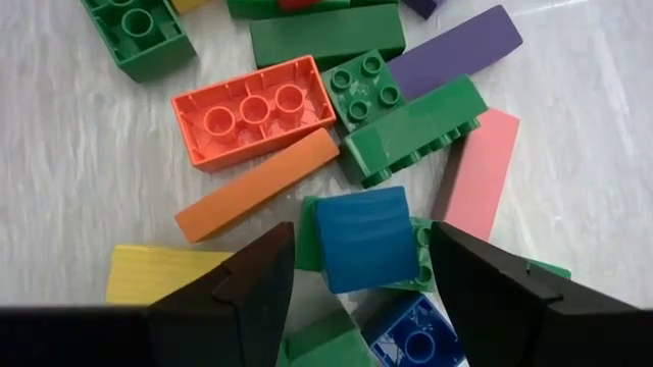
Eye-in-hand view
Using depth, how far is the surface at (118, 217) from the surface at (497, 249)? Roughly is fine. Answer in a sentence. It comes to 6 inches.
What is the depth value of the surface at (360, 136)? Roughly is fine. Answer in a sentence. The depth is 5 inches.
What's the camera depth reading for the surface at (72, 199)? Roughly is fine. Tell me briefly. 6 inches from the camera.
